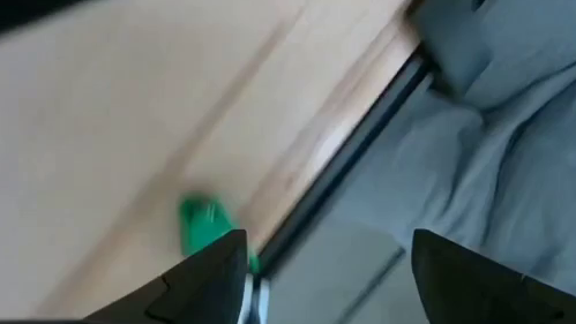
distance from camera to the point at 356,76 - 16.1 centimeters
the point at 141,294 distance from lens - 6.5 centimeters
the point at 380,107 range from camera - 17.3 centimeters
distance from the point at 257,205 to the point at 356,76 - 7.0 centimeters
